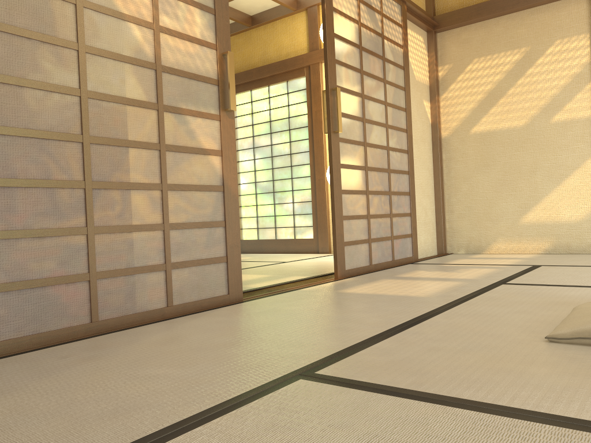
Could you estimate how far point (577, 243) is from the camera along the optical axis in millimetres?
4468

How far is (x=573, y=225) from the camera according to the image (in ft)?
14.7

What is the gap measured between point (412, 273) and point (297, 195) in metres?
2.91

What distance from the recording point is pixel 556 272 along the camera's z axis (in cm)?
321

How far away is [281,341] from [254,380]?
0.41 metres

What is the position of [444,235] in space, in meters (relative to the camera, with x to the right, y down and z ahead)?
(1.48, 0.14, 5.10)

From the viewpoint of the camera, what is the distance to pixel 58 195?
192 centimetres

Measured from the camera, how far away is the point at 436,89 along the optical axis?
508 cm

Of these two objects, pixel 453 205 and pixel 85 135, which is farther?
pixel 453 205

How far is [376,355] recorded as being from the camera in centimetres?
150

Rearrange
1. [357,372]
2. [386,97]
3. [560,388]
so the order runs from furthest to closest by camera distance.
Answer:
[386,97], [357,372], [560,388]

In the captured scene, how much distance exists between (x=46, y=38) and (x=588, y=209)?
4.30 m

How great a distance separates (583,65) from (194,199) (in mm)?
3746

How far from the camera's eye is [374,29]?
4.02m

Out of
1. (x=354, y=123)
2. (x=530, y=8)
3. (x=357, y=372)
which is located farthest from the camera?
(x=530, y=8)

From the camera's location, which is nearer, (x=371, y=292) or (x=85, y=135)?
(x=85, y=135)

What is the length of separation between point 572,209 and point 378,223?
1.86 meters

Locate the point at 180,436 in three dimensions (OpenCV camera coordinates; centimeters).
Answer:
(-22, 42, 99)

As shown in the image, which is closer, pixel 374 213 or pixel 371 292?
pixel 371 292

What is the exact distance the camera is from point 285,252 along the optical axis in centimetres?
637

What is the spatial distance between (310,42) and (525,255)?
3.37 meters

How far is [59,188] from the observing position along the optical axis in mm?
1926

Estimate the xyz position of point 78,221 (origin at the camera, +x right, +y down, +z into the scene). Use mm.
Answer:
(-841, 1, 1981)
